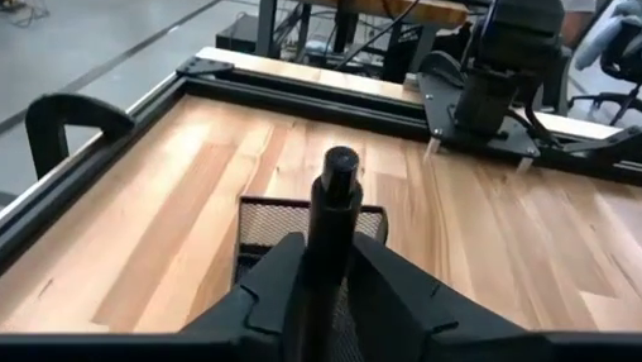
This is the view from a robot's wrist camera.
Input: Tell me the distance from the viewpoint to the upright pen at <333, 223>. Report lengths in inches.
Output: Along the camera's viewing axis, the upright pen at <333, 223> is 3.6 inches out.
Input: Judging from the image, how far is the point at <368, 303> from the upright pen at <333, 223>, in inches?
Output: The estimated distance from the upright pen at <333, 223> to the point at <368, 303> is 0.7 inches.
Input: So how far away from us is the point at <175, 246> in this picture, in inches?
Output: The point at <175, 246> is at a depth of 11.8 inches.
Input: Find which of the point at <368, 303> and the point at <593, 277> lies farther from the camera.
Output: Of the pair the point at <368, 303> and the point at <593, 277>, the one farther out is the point at <593, 277>.
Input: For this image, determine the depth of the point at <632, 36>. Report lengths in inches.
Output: In this image, the depth of the point at <632, 36> is roughly 108.2 inches.
